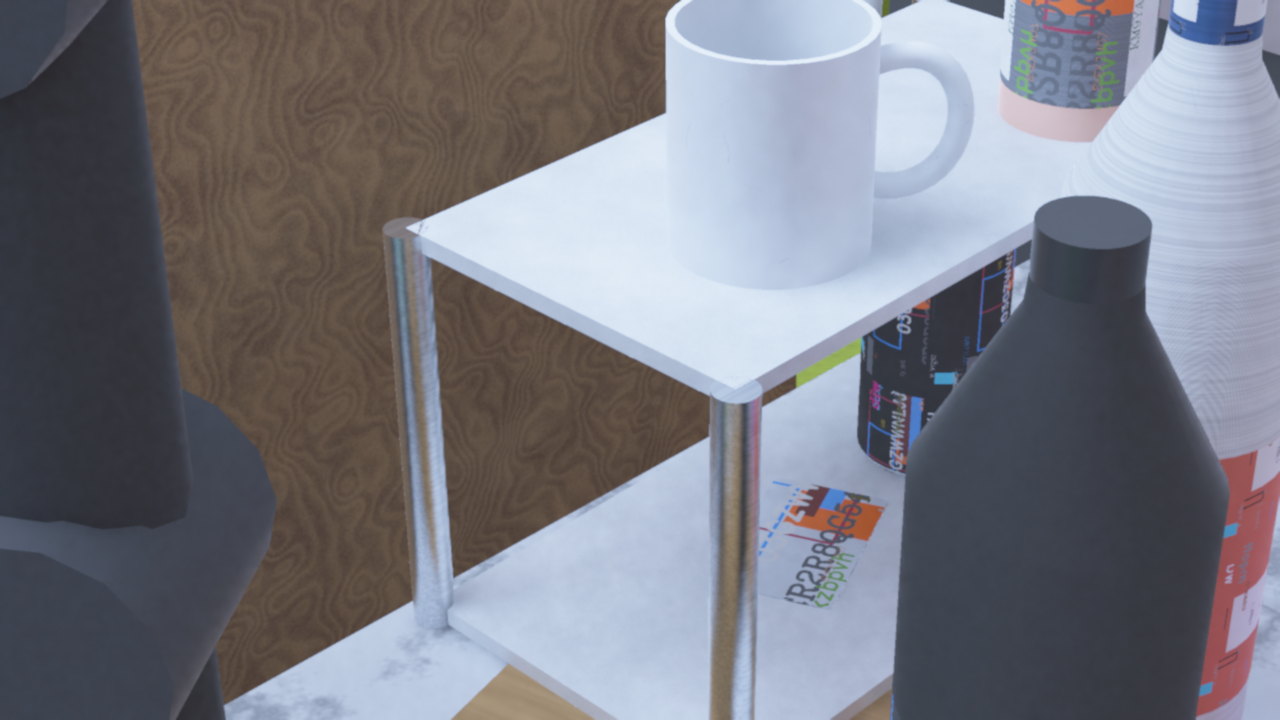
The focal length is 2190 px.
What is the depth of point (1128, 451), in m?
0.56
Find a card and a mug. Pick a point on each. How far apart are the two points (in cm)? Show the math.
Card: pixel (812, 540), depth ≈ 96.0 cm
Mug: pixel (787, 136), depth ≈ 75.9 cm
Offset in the image plane ≈ 15.9 cm
Depth offset = 96.0 - 75.9 = 20.1 cm
Straight-line distance = sqrt(offset in the image plane^2 + depth offset^2) = sqrt(15.9^2 + 20.1^2) = 25.6 cm
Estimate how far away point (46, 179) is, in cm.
54.3
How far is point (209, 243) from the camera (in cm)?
104.8
